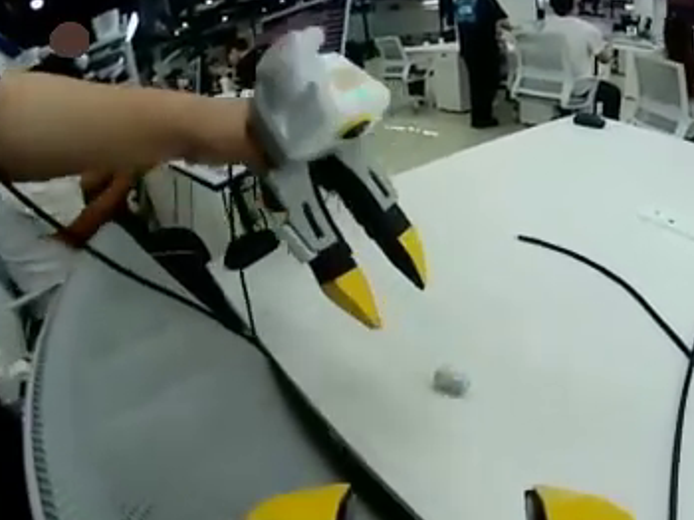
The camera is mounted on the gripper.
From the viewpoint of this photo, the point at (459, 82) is three hundred ninety-two centimetres away.
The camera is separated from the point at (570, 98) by two hundred forty-two centimetres.
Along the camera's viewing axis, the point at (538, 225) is fifty-eight centimetres out.
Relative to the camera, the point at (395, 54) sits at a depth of four hundred thirty-six centimetres.
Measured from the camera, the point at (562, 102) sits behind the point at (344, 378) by two hundred four centimetres.
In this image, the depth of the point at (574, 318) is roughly forty centimetres.
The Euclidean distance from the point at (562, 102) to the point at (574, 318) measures two hundred sixty-three centimetres.
